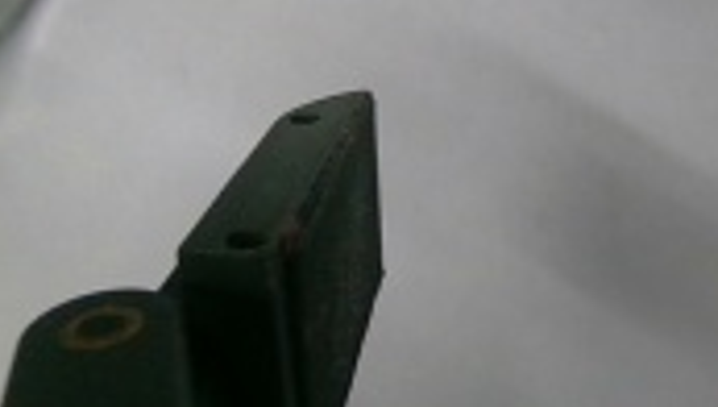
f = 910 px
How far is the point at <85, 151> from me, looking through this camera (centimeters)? 15.5 centimeters
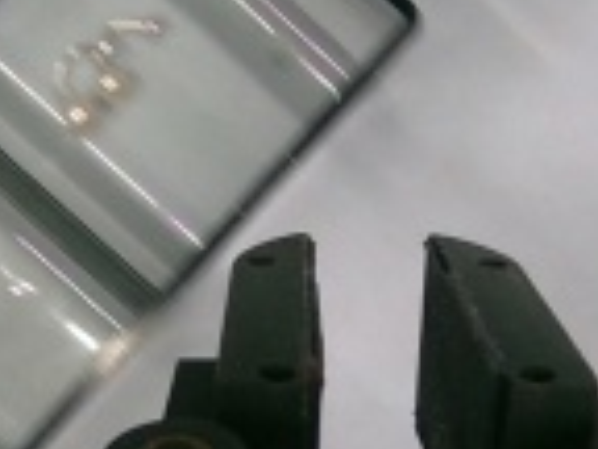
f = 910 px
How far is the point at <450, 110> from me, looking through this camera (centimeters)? 16.4 centimeters
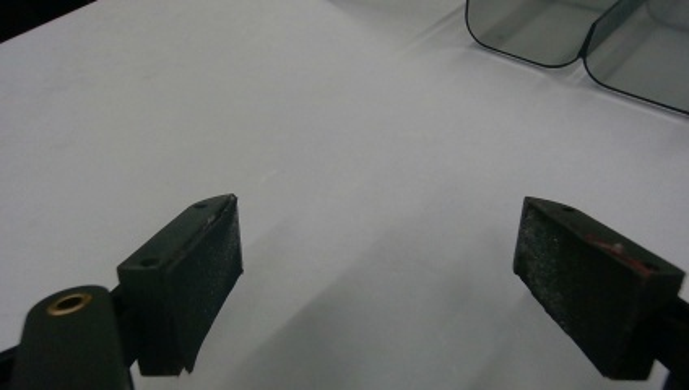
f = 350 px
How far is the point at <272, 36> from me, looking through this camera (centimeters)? 21.6 centimeters
